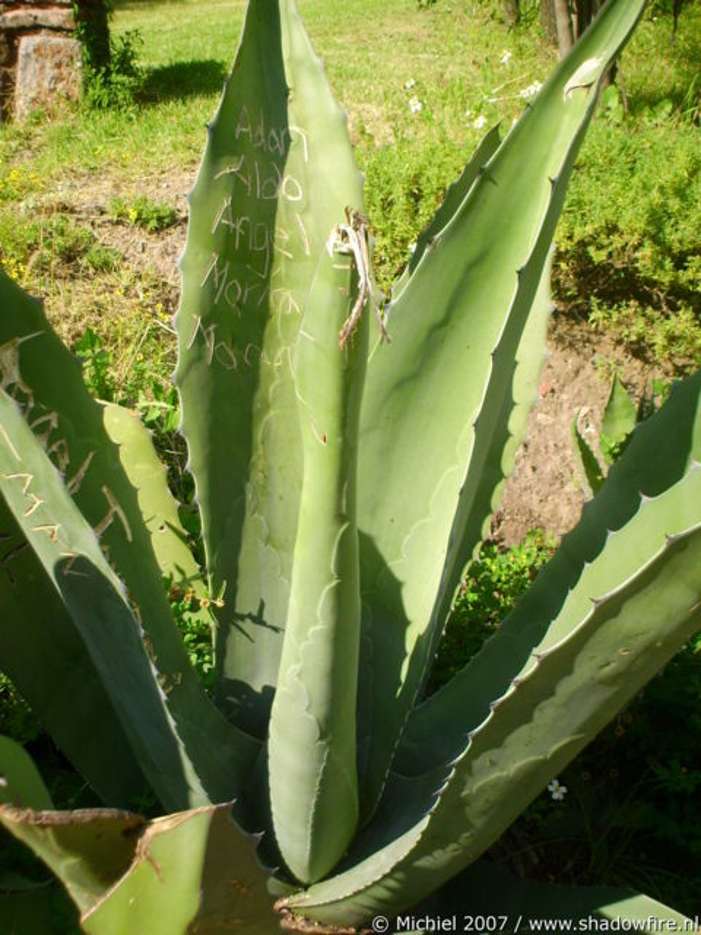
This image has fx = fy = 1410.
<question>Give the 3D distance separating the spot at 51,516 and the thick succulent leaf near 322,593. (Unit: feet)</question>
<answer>1.5 ft</answer>
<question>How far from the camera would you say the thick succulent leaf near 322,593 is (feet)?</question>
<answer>7.3 ft</answer>
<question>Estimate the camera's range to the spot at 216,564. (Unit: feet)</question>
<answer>8.3 ft</answer>
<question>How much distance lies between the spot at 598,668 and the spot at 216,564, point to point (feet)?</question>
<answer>2.4 ft</answer>
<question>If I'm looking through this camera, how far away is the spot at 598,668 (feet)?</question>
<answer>7.2 ft</answer>
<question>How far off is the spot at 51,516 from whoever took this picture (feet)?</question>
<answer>7.3 ft</answer>
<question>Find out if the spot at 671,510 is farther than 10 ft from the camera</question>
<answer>No</answer>
